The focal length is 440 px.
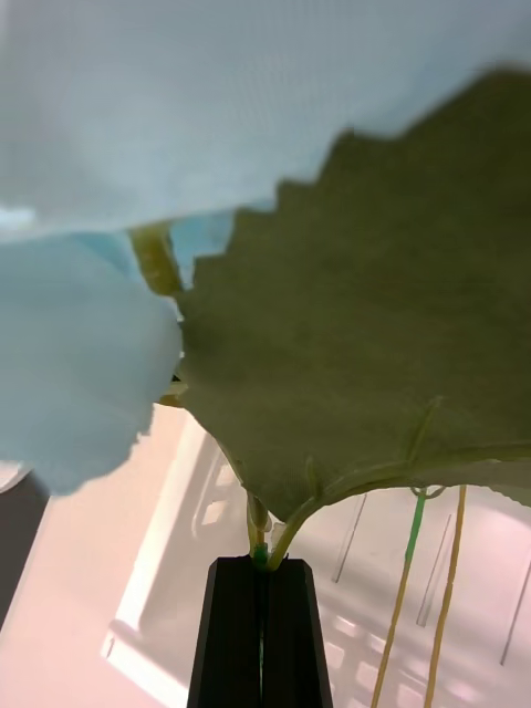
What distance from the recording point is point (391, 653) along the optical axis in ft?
0.925

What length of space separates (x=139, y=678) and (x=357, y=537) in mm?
159

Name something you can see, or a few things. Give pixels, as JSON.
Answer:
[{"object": "serrated leaf", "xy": [376, 343]}]

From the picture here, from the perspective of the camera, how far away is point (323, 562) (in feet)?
1.009

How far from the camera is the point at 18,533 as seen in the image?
0.409 m

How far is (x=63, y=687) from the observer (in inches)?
14.55

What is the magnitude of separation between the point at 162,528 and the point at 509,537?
21.8 cm

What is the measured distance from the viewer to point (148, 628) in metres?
0.240

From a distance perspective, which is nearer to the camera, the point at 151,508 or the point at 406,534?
the point at 406,534

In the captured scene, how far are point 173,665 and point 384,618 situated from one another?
0.470 feet

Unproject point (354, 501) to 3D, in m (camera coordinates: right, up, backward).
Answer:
(0.065, -0.106, -0.310)

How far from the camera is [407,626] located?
0.283m

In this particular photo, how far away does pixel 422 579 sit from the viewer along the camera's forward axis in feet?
0.938

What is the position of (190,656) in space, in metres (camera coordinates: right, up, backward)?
(-0.039, -0.165, -0.233)

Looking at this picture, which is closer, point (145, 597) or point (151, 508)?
point (145, 597)

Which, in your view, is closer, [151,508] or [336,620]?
[336,620]

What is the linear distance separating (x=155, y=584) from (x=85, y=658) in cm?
20.2

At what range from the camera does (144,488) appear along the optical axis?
1.225 ft
